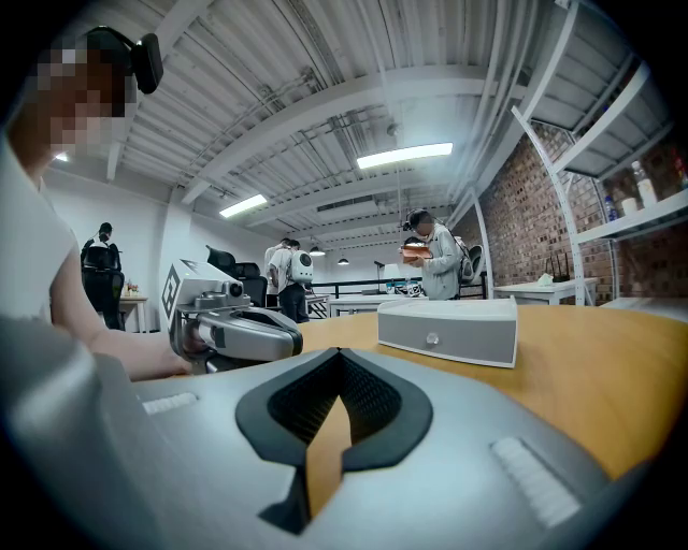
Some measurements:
Q1. Less than 0.43 feet from the camera: is that where the box at x=445, y=331 is?
A1. no

Q2. Is the spot at pixel x=298, y=136 nearer to the camera than the spot at pixel x=384, y=205, or the other way round?
A2. spot at pixel x=298, y=136

Q3. Find the distance between the spot at pixel x=448, y=214 and the camera. (Unit: feet) Number only.
A3. 12.6

Q4. How far back from the lens is the spot at pixel x=219, y=203, in feet? Number only.
A4. 11.0

Q5. Is the spot at pixel x=321, y=261 or is the spot at pixel x=452, y=136 the farther one from the camera?
A5. spot at pixel x=321, y=261

Q6. What's the 3D distance the spot at pixel x=219, y=203 to the box at x=445, y=331, in feet? Number only.
A6. 16.2

Q7. Compute the depth of the spot at pixel x=370, y=247 in camera coordinates. (Unit: feet) Number only.
A7. 15.8

